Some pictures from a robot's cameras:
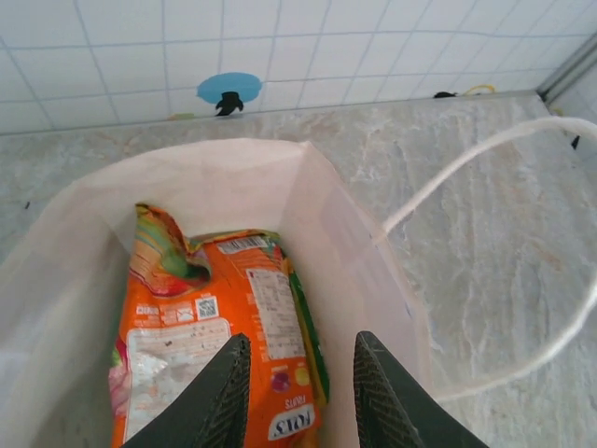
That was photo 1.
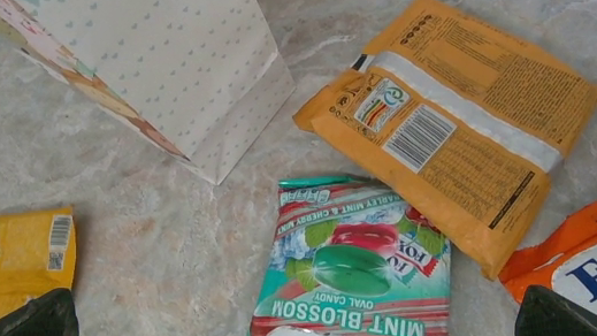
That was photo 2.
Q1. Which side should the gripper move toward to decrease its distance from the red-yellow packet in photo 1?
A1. Left.

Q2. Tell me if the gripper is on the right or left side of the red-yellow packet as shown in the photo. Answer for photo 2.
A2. Right.

